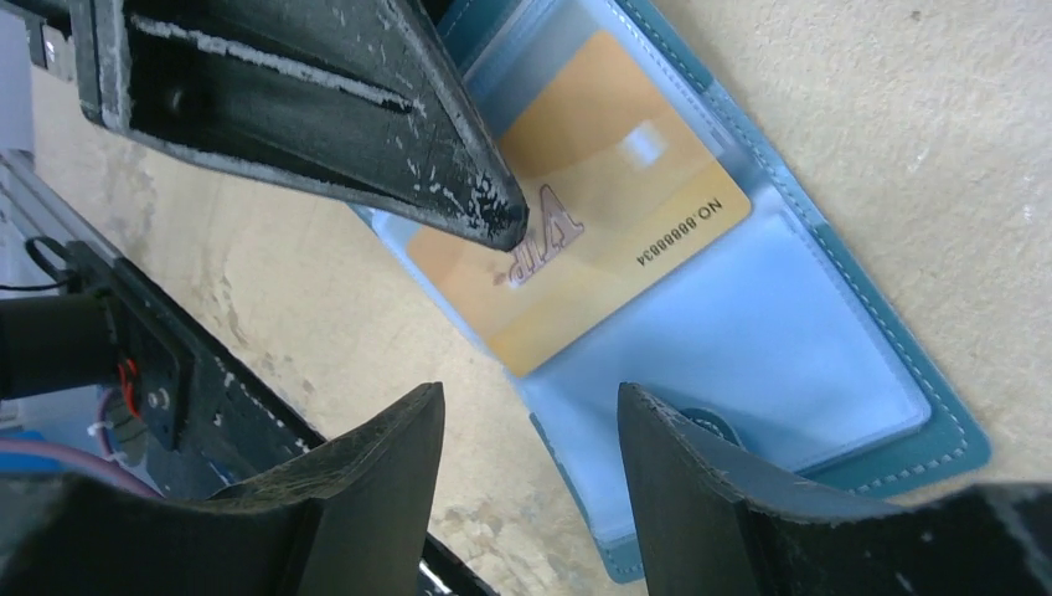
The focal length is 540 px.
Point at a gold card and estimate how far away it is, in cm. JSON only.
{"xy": [633, 195], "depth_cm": 13.2}
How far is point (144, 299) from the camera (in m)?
0.355
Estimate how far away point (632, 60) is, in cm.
12.4
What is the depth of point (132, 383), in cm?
35.2
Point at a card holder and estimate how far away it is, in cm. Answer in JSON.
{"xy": [761, 338], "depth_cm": 12.6}
